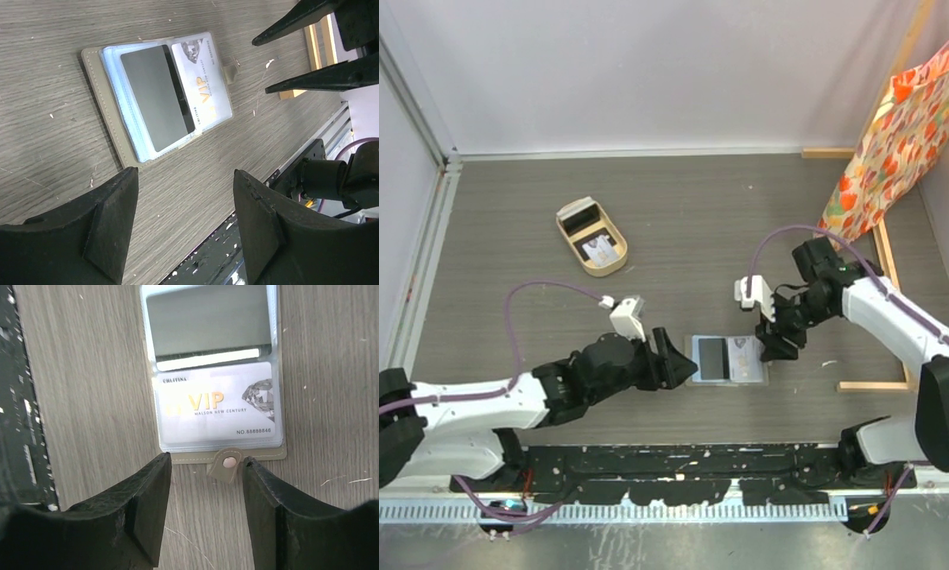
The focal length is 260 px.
Say whether the white VIP card at (218, 407) is located less than 260 mm from the camera that shot this. Reply YES or NO.
Answer: YES
How far is the surface at (199, 325) away from the dark card at (208, 320)?
Answer: about 7 mm
How far off is the dark card at (208, 320) from whoever took this picture?
Answer: about 183 mm
Estimate, in the real 3D scene, the distance from the surface at (339, 419) to the white VIP card at (218, 407).
Answer: about 93 mm
Give the depth of the surface at (348, 364) relative to the camera.
Answer: about 178 mm
